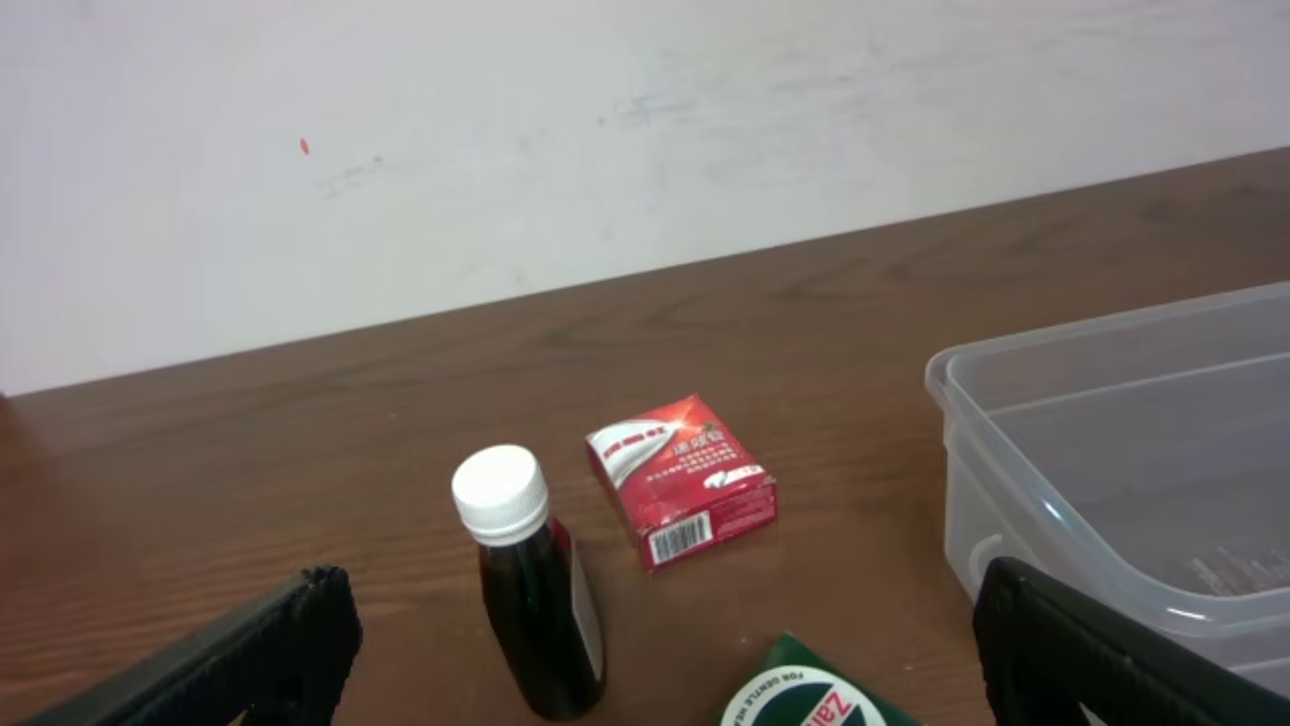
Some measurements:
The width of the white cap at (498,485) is 1.1 inches.
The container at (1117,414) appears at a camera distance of 11.0 inches.
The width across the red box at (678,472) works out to 2.6 inches.
